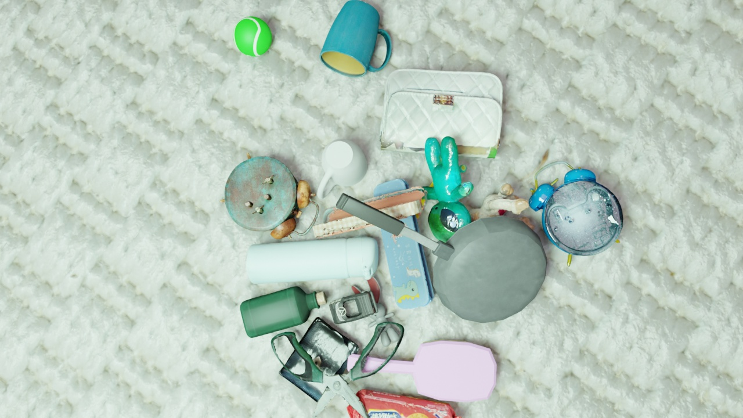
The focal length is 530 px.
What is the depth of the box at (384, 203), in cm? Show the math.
Edges: (315, 225), (424, 198)
Real span ~ 17.6 cm
Span in pixels = sqrt((424 - 315)**2 + (225 - 198)**2) = 112 px
Depth = focal length * real span / span in pixels = 530 * 17.6 / 112 = 83.3 cm
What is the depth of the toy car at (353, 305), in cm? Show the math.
Edges: (331, 314), (375, 301)
Real span ~ 7.2 cm
Span in pixels = sqrt((375 - 331)**2 + (314 - 301)**2) = 46 px
Depth = focal length * real span / span in pixels = 530 * 7.2 / 46 = 83.0 cm
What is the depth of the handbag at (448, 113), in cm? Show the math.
Edges: (383, 113), (502, 113)
Real span ~ 19.3 cm
Span in pixels = 502 - 383 = 119 px
Depth = focal length * real span / span in pixels = 530 * 19.3 / 119 = 86.0 cm
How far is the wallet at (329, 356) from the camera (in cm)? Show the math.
Edges: (339, 332), (299, 388)
Real span ~ 11.1 cm
Span in pixels = sqrt((339 - 299)**2 + (388 - 332)**2) = 69 px
Depth = focal length * real span / span in pixels = 530 * 11.1 / 69 = 85.3 cm
